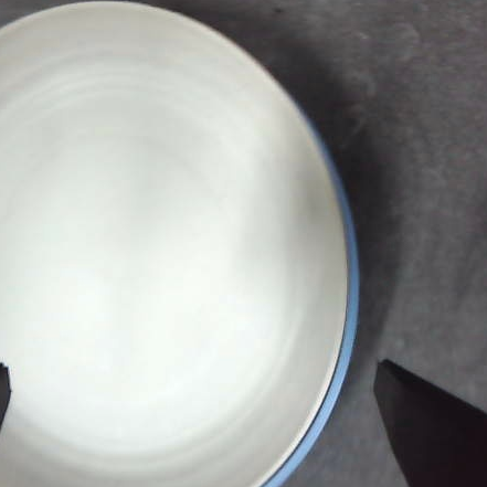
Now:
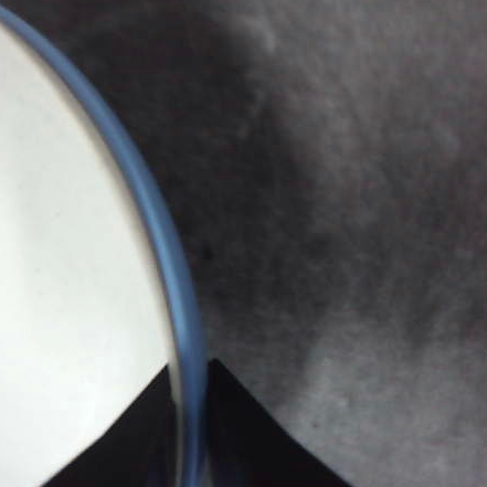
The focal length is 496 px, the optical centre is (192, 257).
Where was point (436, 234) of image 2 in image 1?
[476, 220]
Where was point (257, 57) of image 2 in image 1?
[361, 98]
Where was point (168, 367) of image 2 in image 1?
moved
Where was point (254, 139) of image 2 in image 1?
[352, 150]
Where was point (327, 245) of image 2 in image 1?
[399, 225]
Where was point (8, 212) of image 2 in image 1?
[139, 192]
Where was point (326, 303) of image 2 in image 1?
[394, 266]
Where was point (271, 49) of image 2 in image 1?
[372, 94]
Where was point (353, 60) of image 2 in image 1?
[428, 105]
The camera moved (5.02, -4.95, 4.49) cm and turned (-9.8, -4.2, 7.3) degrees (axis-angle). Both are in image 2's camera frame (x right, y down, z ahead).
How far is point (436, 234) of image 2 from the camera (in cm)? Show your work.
Match in image 1: (476, 220)
Lens distortion: small
With the camera's turn undone = (476, 220) rotated by (9.8, 4.2, -7.3) degrees = (524, 87)
Disparity in y = 87 - 234 = -147 px
Pixels from centre = 87 - 257 = -170 px
Depth = (focal length × move down - pixels from centre × move ahead) / disparity = (496 × (-4.95) - (-170) × 4.49) / (-147) = (-2455.2 - (-763.3)) / (-147) = -1691.9 / (-147) = 11.5 cm
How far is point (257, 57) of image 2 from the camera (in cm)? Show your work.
Match in image 1: (361, 98)
Lens distortion: small
With the camera's turn undone = (361, 98) rotated by (9.8, 4.2, -7.3) degrees = (388, -34)
Disparity in x = 388 - 257 = 131 px
Pixels from centre = 388 - 192 = 196 px
Depth = (focal length × move right - pixels from centre × move ahead) / disparity = (496 × 5.02 - 196 × 4.49) / 131 = (2489.92 - 880.04) / 131 = 1609.88 / 131 = 12.3 cm
